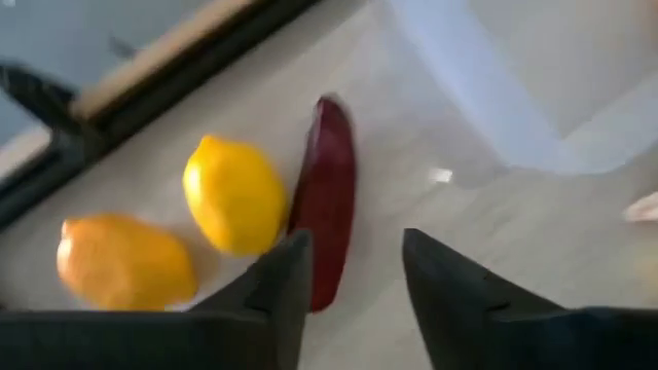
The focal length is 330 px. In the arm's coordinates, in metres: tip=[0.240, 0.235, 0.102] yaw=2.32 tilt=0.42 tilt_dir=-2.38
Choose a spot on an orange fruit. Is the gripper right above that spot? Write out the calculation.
Orange fruit: at (124, 261)
Where the gripper would land: (350, 231)
Offset right in the image ≈ -0.116 m
Offset up in the image ≈ -0.013 m
Image right, in the arm's axes = (cos(yaw), sin(yaw)) = (cos(2.32), sin(2.32)) = (-0.681, 0.732)
Image up, in the arm's axes = (-sin(yaw), cos(yaw)) = (-0.732, -0.681)
Move = offset right × image right + offset up × image up = -0.116 × (-0.681, 0.732) + (-0.013) × (-0.732, -0.681) = (0.089, -0.076) m
New position = tip + move = (0.240, 0.235) + (0.089, -0.076) = (0.329, 0.159) m
Length of the move = √(0.089² + (-0.076)²) = 0.117 m
Lined up (within 0.02 m)? 0.117 ≥ 0.02, so no
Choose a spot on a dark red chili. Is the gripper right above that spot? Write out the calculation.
Dark red chili: at (328, 206)
Where the gripper would land: (350, 231)
Offset right in the image ≈ -0.013 m
Offset up in the image ≈ 0.014 m
Image right, in the arm's axes = (cos(yaw), sin(yaw)) = (cos(2.32), sin(2.32)) = (-0.681, 0.732)
Image up, in the arm's axes = (-sin(yaw), cos(yaw)) = (-0.732, -0.681)
Move = offset right × image right + offset up × image up = -0.013 × (-0.681, 0.732) + 0.014 × (-0.732, -0.681) = (-0.001, -0.019) m
New position = tip + move = (0.240, 0.235) + (-0.001, -0.019) = (0.239, 0.216) m
Length of the move = √((-0.001)² + (-0.019)²) = 0.019 m
Lined up (within 0.02 m)? 0.019 < 0.02, so yes
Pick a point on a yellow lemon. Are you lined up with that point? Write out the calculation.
Yellow lemon: at (235, 193)
Where the gripper would land: (350, 231)
Offset right in the image ≈ -0.059 m
Offset up in the image ≈ 0.021 m
Image right, in the arm's axes = (cos(yaw), sin(yaw)) = (cos(2.32), sin(2.32)) = (-0.681, 0.732)
Image up, in the arm's axes = (-sin(yaw), cos(yaw)) = (-0.732, -0.681)
Move = offset right × image right + offset up × image up = -0.059 × (-0.681, 0.732) + 0.021 × (-0.732, -0.681) = (0.025, -0.057) m
New position = tip + move = (0.240, 0.235) + (0.025, -0.057) = (0.265, 0.178) m
Length of the move = √(0.025² + (-0.057)²) = 0.062 m
Lined up (within 0.02 m)? 0.062 ≥ 0.02, so no
